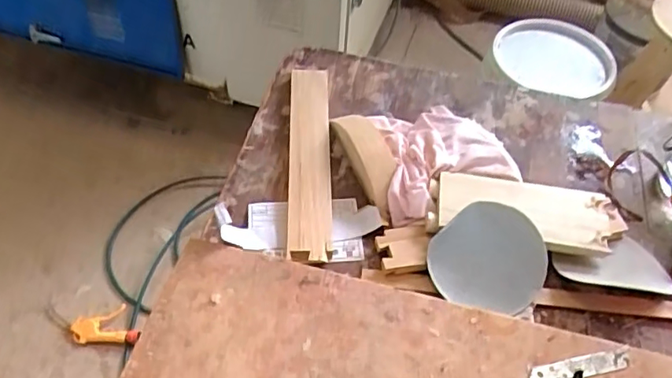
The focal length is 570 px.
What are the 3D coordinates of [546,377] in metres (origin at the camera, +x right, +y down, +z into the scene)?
(0.187, 0.167, 0.503)

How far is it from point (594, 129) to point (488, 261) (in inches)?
11.45

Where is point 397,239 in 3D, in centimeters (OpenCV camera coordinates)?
(6.5, 5.3, 59.7)

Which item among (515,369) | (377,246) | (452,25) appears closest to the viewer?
(515,369)

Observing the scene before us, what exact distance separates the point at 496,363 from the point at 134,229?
1127 mm

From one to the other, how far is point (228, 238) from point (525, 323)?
30.3 cm

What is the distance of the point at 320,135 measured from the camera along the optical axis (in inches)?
27.47

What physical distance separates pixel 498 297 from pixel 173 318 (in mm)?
318

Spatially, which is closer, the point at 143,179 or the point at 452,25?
the point at 143,179

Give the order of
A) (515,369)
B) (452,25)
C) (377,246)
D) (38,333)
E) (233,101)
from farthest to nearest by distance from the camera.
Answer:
(452,25) → (233,101) → (38,333) → (377,246) → (515,369)

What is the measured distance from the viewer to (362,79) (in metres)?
0.805

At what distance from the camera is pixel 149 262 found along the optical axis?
1.359 meters

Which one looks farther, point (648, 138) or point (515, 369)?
point (648, 138)

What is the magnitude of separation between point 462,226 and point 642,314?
0.201m

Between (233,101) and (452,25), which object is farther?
(452,25)

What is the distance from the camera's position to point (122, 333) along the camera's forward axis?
127.9cm

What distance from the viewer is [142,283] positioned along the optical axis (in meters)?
1.347

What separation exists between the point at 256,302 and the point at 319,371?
0.295ft

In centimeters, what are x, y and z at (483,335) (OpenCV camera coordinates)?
(13.7, 13.7, 52.7)

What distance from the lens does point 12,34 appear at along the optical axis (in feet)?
5.356

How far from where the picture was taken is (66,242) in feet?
5.092

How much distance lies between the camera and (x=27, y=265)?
1.531 m

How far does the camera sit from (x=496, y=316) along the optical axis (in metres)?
0.541
